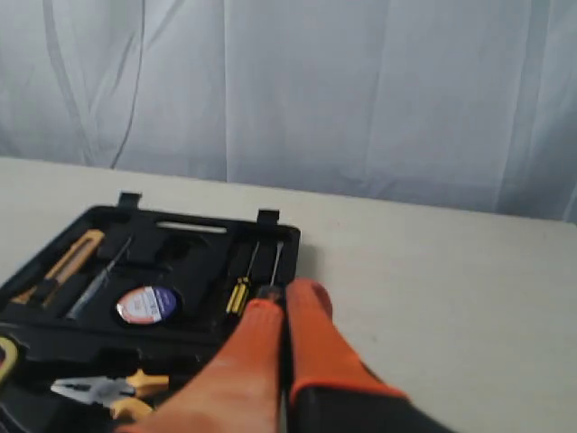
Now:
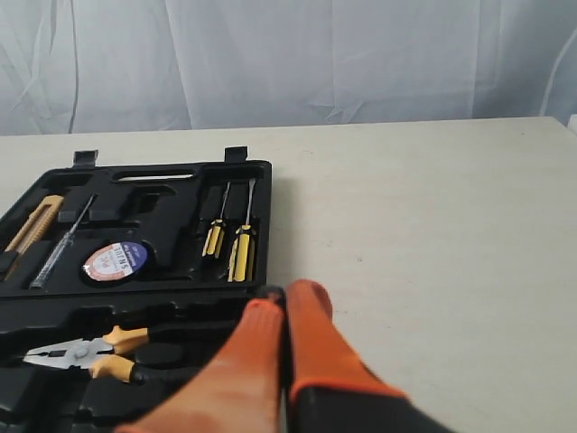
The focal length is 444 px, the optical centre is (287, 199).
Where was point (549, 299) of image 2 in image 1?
[555, 411]
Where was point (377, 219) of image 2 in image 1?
[396, 301]
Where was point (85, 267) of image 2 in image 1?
[117, 306]
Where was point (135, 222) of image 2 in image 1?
[168, 268]
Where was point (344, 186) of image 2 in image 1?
[367, 263]
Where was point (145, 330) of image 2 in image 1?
[167, 378]
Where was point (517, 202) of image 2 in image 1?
[533, 306]
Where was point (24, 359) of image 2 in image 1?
[52, 388]
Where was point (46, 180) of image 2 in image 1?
[91, 214]
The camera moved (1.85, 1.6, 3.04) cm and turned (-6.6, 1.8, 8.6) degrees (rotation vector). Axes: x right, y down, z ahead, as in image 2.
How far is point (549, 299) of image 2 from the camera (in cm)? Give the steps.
Match in image 1: (555, 411)
Lens distortion: small
Without the rotation = (555, 411) rotated by (6.6, -1.8, -8.6) degrees = (549, 310)
Parallax in y = 310 - 299 = 11 px
Pixels from centre = 310 - 199 = 111 px
Depth = (focal length * move down - pixels from centre * move ahead) / parallax = (444 * 1.6 - 111 * 3.04) / 11 = (710.4 - 337.44) / 11 = 372.96 / 11 = 33.9 cm
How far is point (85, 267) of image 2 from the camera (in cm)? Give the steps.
Match in image 1: (117, 306)
Lens distortion: small
Without the rotation = (117, 306) rotated by (6.6, -1.8, -8.6) degrees = (119, 279)
Parallax in x = 119 - 85 = 34 px
Pixels from centre = 119 - 287 = -168 px
Depth = (focal length * move right - pixels from centre * move ahead) / parallax = (444 * 1.85 - (-168) * 3.04) / 34 = (821.4 - (-510.72)) / 34 = 1332.12 / 34 = 39.2 cm
